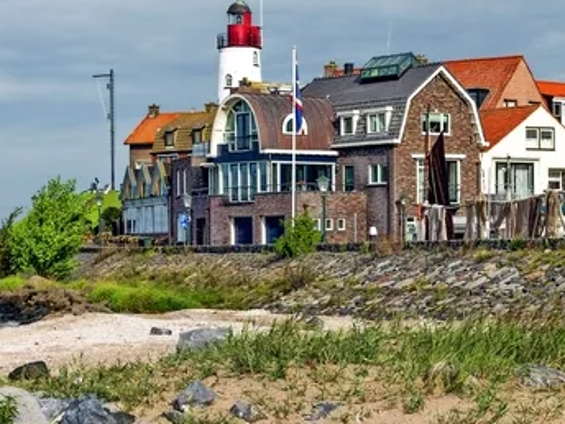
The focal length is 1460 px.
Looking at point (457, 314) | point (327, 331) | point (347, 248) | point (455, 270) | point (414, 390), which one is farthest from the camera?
point (347, 248)

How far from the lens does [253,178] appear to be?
7747 cm

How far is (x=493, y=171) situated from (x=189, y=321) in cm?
3429

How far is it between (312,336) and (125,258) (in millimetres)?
60769

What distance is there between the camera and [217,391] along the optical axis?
14.6 metres

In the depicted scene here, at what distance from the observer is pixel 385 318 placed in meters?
40.9

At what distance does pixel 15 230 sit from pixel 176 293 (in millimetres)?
17427

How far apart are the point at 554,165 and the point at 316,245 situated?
62.5ft

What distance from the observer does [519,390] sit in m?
14.1

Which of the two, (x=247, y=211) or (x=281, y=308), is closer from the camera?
(x=281, y=308)

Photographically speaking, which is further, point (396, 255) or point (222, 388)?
point (396, 255)

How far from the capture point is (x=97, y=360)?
2442cm

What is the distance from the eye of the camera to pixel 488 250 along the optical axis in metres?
50.5

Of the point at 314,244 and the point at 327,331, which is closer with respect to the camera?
the point at 327,331

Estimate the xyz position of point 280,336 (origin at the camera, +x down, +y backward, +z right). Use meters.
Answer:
(1.41, -16.59, -0.03)

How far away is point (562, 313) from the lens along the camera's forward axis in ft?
62.7

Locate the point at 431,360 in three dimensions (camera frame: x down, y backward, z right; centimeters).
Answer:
(154, -1512, 155)

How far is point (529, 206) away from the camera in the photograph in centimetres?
5336

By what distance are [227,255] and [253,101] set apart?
1260 cm

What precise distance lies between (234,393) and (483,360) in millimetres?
2638

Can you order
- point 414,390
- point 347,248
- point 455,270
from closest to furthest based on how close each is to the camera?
point 414,390
point 455,270
point 347,248

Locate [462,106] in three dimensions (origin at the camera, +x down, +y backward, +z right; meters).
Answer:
(-5.31, -73.53, 9.03)

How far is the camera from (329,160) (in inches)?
2973
